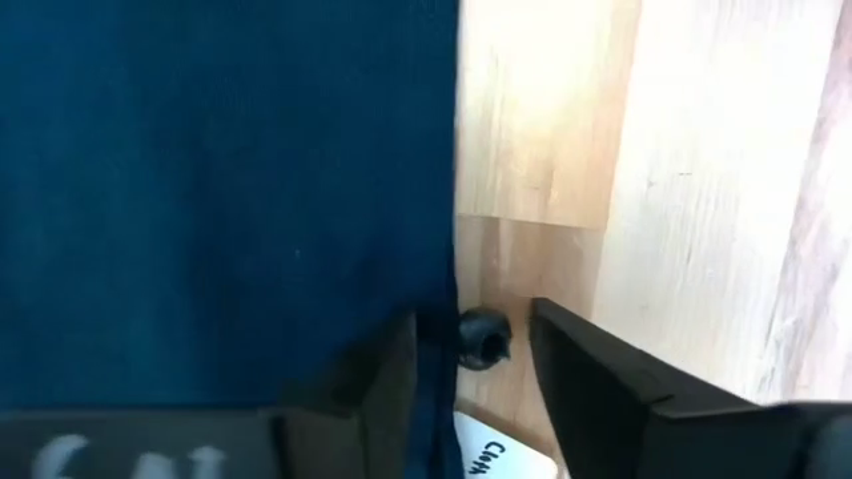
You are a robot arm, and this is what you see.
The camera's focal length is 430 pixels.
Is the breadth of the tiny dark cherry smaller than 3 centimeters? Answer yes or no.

yes

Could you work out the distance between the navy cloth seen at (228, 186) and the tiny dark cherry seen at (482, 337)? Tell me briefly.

~7.1 centimeters

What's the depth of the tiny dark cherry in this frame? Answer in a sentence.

I'd say 10.4 centimeters.

